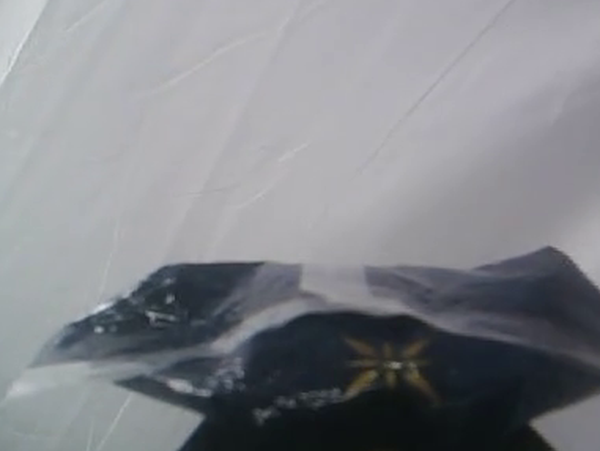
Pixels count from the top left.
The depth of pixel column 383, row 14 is 682 mm.
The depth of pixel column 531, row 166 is 614 mm.
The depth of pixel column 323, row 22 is 707 mm.
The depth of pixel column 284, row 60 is 723 mm.
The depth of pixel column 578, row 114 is 602 mm.
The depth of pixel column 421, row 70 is 662 mm.
